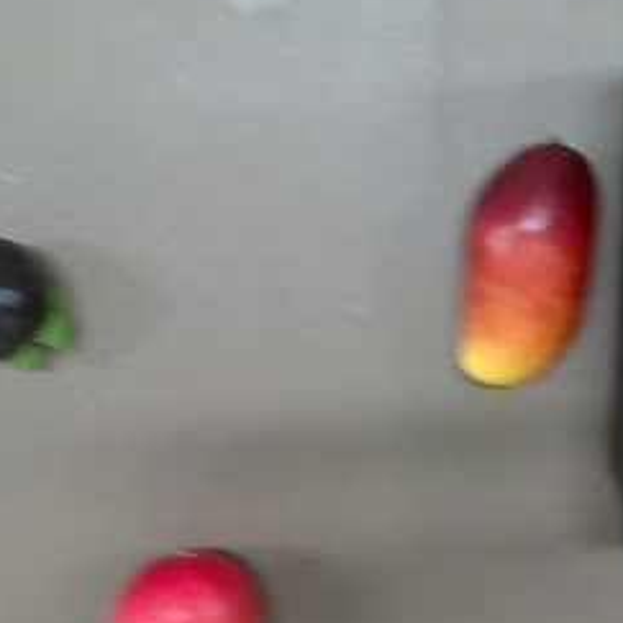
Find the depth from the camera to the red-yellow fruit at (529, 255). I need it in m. Roughly 0.466 m.
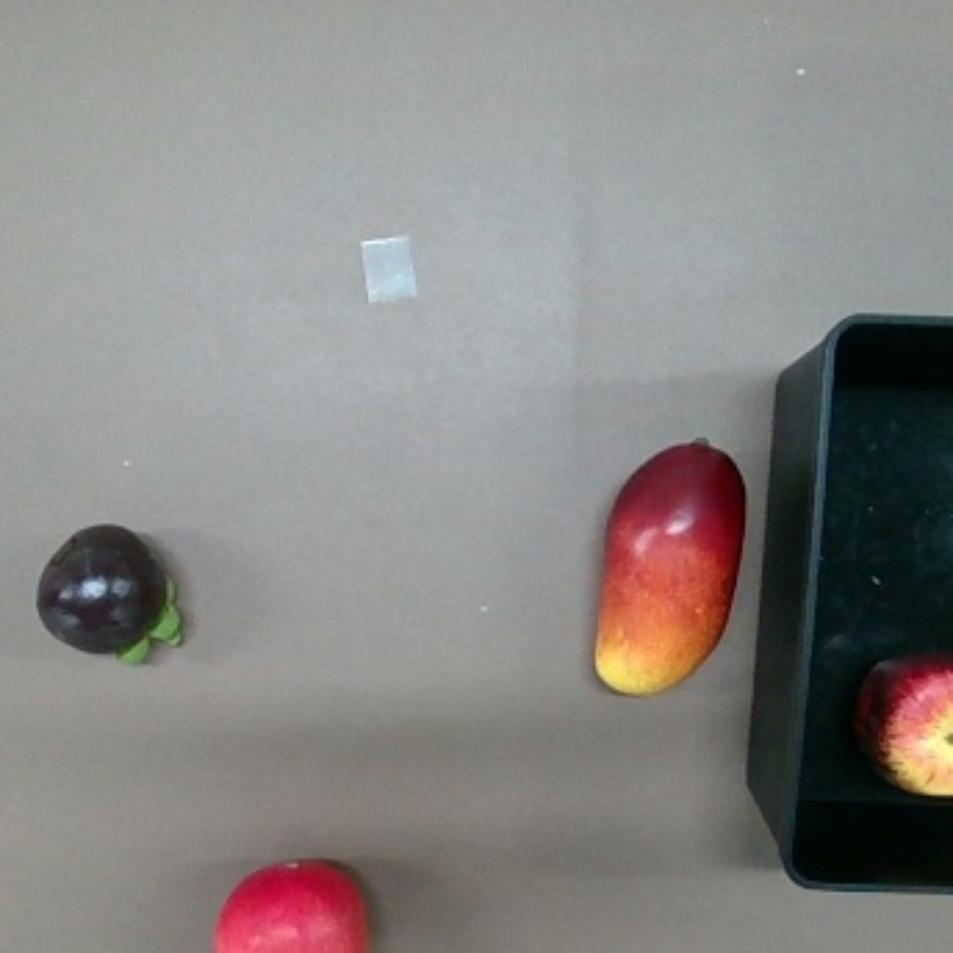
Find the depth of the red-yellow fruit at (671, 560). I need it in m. Roughly 0.483 m.
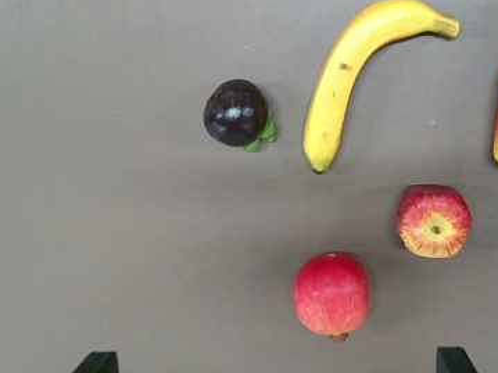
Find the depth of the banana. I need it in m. Roughly 0.472 m.
